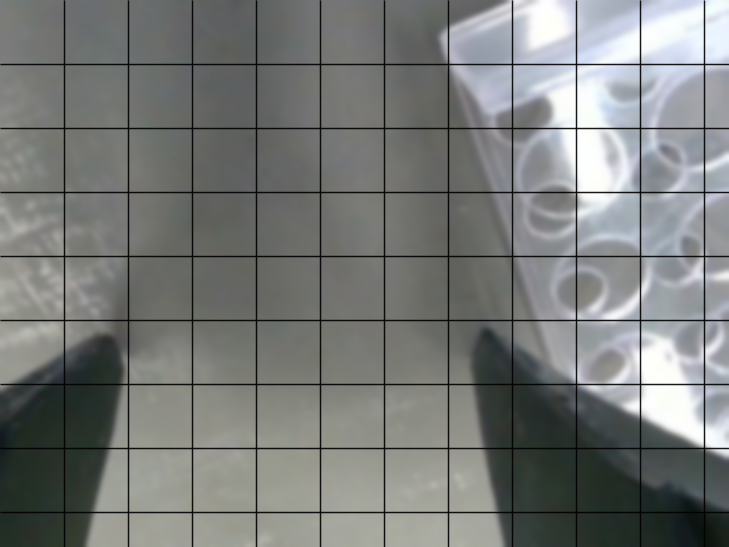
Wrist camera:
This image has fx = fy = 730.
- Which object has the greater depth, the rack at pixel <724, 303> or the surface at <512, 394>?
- The rack at pixel <724, 303>
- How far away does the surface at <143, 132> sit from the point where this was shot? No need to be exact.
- 132 mm
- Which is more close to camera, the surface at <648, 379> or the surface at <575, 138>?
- The surface at <575, 138>
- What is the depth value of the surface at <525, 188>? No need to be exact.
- 140 mm
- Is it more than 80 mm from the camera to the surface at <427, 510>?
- Yes
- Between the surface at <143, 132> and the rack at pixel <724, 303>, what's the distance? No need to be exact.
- 121 mm
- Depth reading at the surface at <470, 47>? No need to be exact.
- 128 mm
